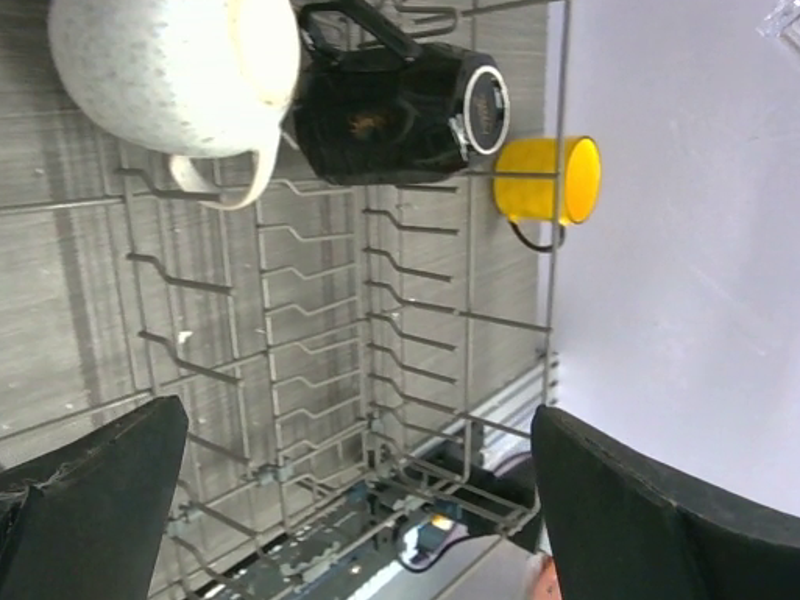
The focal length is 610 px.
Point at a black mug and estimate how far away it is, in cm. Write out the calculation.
Pixel: (401, 111)
Endpoints: (401, 30), (401, 184)
Size in the image = 184 - 30 = 154 px
True size ≈ 8.5 cm
Depth = focal length × true size / size in the image = 610 × 8.5 / 154 = 33.7 cm
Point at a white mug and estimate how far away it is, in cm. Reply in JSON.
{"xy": [175, 56], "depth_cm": 23.1}
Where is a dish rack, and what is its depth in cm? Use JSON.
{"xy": [336, 331], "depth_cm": 49.7}
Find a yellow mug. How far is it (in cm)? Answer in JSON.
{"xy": [523, 198], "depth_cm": 63.5}
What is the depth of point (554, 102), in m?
0.725
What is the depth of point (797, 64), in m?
0.599
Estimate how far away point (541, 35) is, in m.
0.675
